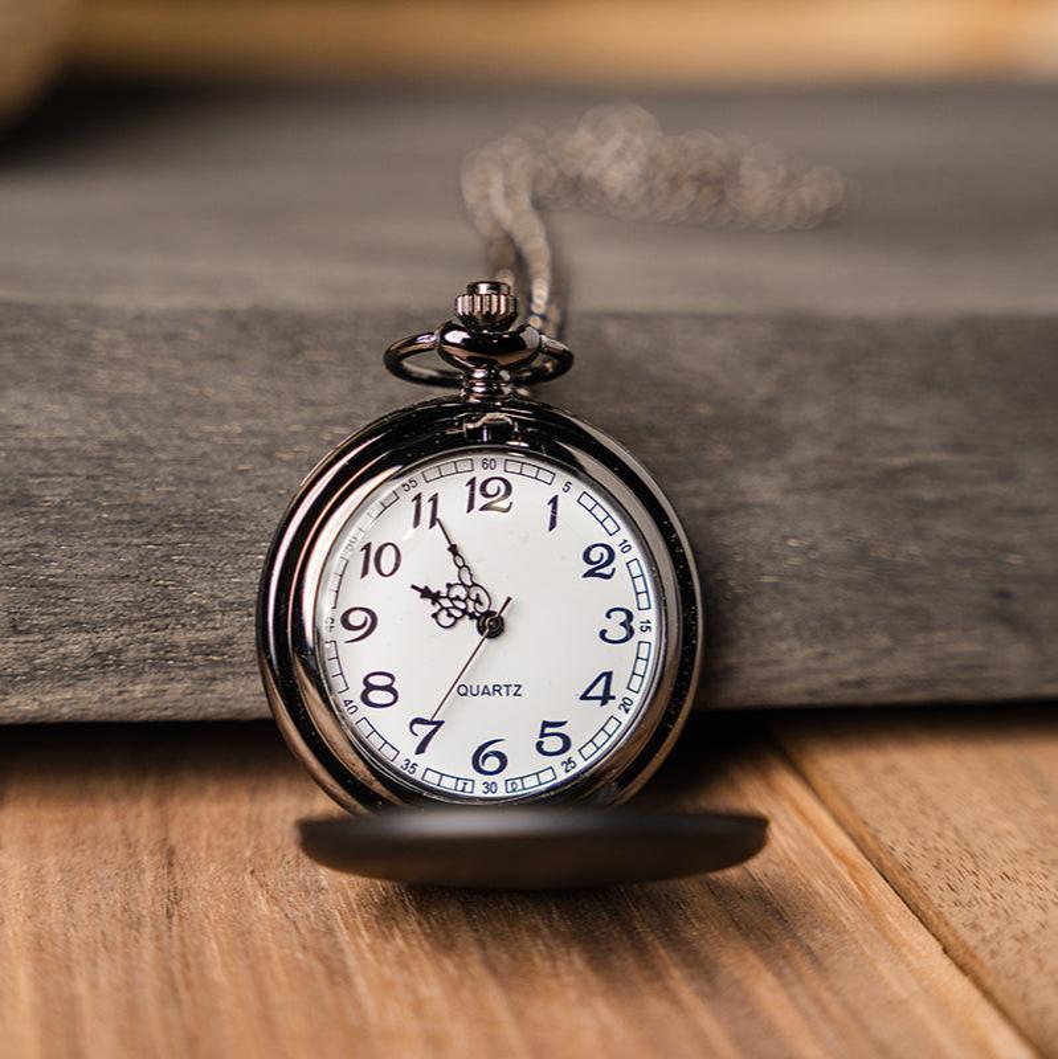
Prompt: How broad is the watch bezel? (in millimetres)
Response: 45

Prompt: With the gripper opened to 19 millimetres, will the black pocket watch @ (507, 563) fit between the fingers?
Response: No.

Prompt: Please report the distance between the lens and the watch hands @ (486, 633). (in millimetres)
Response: 201

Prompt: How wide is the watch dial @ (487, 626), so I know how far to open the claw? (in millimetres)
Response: 36

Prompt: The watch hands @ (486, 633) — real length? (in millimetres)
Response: 15

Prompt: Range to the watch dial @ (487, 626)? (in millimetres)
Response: 201

